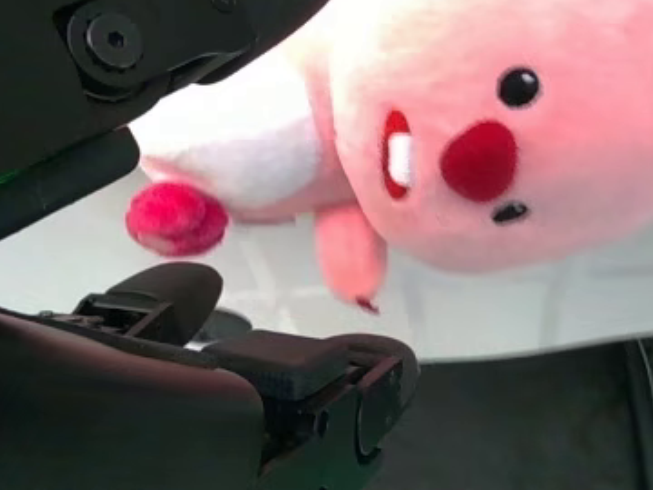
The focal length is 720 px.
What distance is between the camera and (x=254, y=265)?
16.23 inches

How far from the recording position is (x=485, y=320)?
1.555ft

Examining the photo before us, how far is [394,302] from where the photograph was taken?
1.479 feet

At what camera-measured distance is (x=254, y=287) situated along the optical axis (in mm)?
436

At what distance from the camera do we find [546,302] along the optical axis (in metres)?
0.453

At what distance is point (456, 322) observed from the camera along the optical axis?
18.76 inches

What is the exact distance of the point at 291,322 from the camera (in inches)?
18.68
